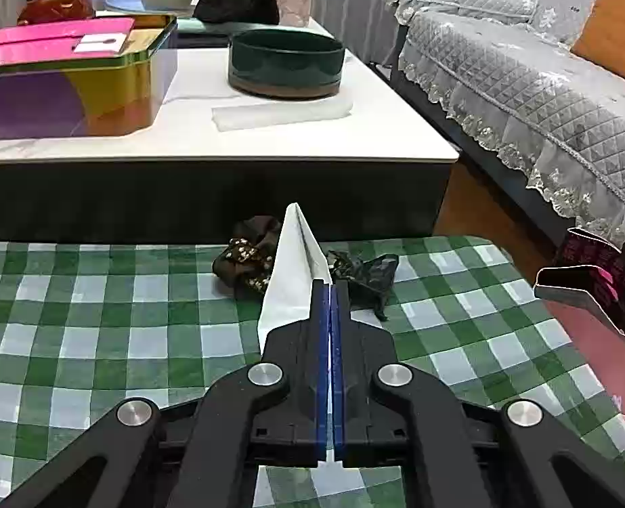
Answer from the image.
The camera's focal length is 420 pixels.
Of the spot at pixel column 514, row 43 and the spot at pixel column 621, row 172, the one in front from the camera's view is the spot at pixel column 621, row 172.
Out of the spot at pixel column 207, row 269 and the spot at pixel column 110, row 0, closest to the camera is the spot at pixel column 207, row 269.
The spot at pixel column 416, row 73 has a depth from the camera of one thousand four hundred seventy-nine millimetres.
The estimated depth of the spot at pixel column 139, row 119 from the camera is three hundred forty-five millimetres.
